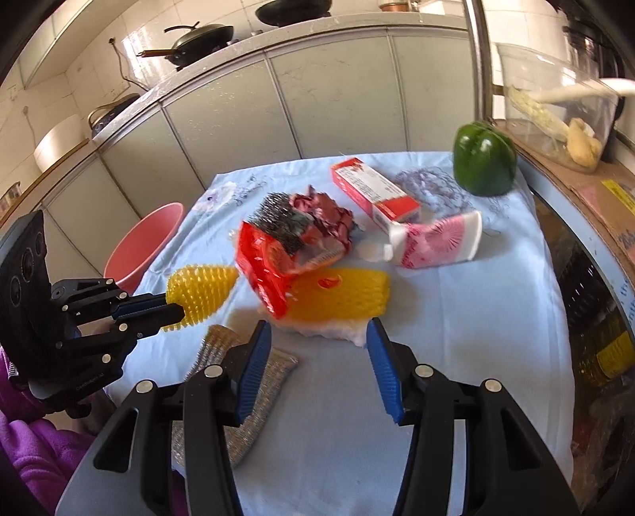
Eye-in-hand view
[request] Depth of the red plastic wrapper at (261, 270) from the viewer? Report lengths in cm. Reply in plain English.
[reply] Looking through the camera, the red plastic wrapper at (261, 270) is about 16.4 cm away.
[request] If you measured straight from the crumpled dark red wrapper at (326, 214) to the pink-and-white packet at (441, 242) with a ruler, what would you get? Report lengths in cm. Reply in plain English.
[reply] The distance of the crumpled dark red wrapper at (326, 214) from the pink-and-white packet at (441, 242) is about 10.3 cm.
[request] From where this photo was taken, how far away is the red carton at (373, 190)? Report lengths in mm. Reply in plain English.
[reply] The range from the camera to the red carton at (373, 190) is 262 mm.
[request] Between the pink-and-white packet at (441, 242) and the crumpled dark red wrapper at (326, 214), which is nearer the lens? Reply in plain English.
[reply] Of the crumpled dark red wrapper at (326, 214) and the pink-and-white packet at (441, 242), nearest the camera position is the pink-and-white packet.
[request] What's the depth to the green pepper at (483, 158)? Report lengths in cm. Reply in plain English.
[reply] The z-distance from the camera to the green pepper at (483, 158) is 20.0 cm.
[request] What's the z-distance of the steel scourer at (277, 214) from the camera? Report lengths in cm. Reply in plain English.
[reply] In this image, the depth of the steel scourer at (277, 214) is roughly 21.2 cm.
